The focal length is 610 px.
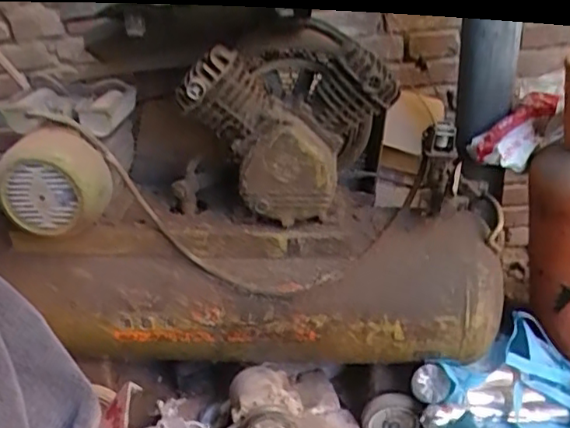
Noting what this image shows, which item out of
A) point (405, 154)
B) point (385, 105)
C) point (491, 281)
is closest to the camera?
point (385, 105)

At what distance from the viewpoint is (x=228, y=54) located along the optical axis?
868 millimetres

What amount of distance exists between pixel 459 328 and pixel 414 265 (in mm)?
128

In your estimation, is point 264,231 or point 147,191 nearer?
point 264,231

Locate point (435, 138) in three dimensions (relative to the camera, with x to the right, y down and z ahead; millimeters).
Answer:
(246, -124, 996)

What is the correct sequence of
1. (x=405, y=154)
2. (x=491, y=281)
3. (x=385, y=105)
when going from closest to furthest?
(x=385, y=105) → (x=491, y=281) → (x=405, y=154)

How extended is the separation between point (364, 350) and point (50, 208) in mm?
561

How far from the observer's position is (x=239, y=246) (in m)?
0.993

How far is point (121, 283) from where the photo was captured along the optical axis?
100.4 cm

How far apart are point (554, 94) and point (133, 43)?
815 millimetres

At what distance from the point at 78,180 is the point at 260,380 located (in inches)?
18.74

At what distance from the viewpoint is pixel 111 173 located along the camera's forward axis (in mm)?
952

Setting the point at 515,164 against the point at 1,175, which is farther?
the point at 515,164

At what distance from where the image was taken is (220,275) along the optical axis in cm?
100.0

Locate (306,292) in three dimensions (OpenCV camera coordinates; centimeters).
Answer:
(3.6, 13.0, 100.4)

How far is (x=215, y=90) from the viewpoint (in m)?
0.876

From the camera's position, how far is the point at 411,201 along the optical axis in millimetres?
1216

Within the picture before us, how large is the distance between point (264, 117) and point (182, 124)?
27.9 centimetres

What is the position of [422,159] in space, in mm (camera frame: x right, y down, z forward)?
(246, -97, 1091)

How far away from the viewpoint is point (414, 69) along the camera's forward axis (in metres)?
1.112

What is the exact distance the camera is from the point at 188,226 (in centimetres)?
98.0

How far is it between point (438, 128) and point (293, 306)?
1.245 feet
